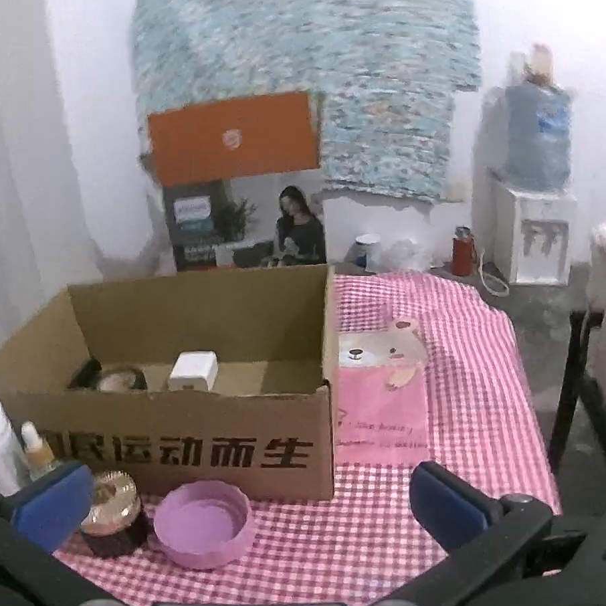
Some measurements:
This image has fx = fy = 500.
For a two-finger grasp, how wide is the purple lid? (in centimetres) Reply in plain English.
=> About 7.7 cm.
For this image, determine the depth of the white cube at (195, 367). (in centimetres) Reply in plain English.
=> 54.2 cm.
